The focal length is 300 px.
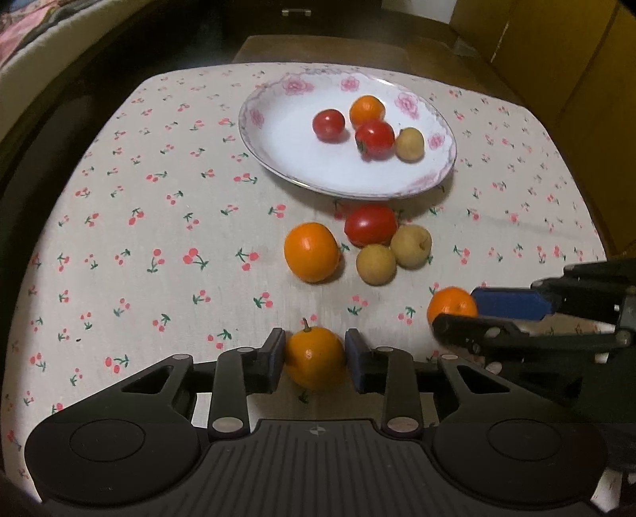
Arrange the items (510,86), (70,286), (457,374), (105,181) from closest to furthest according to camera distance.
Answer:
(457,374)
(70,286)
(105,181)
(510,86)

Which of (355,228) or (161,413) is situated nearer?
(161,413)

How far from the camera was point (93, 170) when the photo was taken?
0.726 ft

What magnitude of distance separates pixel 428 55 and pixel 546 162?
103.0cm

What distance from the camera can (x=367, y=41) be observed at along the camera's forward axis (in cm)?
40.7

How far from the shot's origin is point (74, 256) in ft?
0.594

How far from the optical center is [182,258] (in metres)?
0.192

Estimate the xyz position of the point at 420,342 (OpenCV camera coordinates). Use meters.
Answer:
(0.067, 0.048, 0.181)

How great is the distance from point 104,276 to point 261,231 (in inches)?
4.92

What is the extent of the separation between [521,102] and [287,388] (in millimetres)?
1080

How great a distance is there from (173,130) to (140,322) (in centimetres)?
19.6

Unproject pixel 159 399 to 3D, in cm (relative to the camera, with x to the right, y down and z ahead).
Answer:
(-4.2, 3.5, 6.5)

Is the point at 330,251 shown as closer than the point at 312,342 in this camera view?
No

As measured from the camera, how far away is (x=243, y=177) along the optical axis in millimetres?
226

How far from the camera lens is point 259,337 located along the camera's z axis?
17.5 cm

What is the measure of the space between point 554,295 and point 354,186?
0.161 meters

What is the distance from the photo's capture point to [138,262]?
18.7 cm

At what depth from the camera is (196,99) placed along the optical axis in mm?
279

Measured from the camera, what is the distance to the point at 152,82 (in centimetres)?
30.1

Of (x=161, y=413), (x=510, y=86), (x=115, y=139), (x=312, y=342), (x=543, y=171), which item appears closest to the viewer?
(x=161, y=413)

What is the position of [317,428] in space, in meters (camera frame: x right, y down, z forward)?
(0.000, 0.035, 0.059)

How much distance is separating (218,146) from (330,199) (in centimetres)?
11.6

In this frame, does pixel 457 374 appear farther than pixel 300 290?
No
